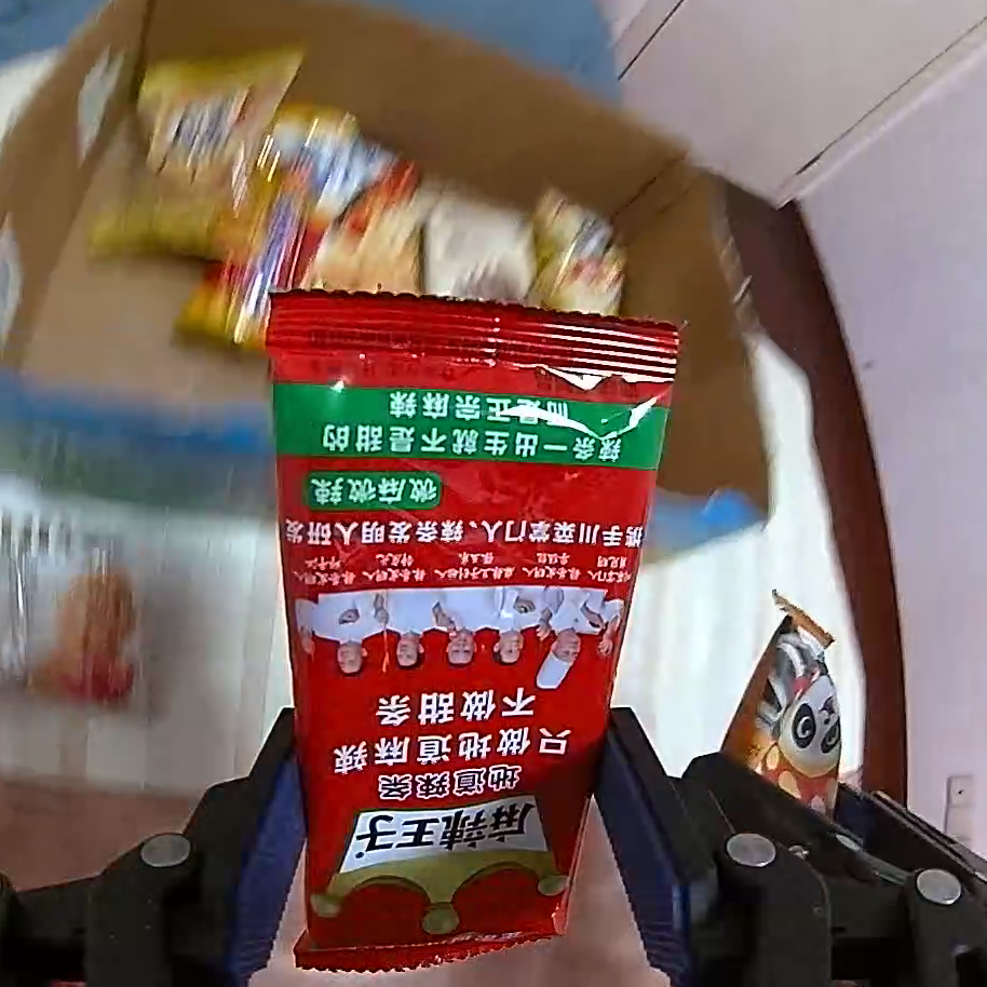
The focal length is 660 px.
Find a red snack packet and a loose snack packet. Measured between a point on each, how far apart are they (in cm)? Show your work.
Red snack packet: at (465, 593), depth: about 9.3 cm
Loose snack packet: at (70, 613), depth: about 24.8 cm
Offset across the image: about 17.0 cm
Depth offset = 24.8 - 9.3 = 15.5 cm
Total distance = sqrt(offset across the image^2 + depth offset^2) = sqrt(17.0^2 + 15.5^2) = 23.0 cm
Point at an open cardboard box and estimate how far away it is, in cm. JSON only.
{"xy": [103, 172], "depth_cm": 26.8}
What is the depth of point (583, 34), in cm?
114.9
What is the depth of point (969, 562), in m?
1.52
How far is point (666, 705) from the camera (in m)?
0.37
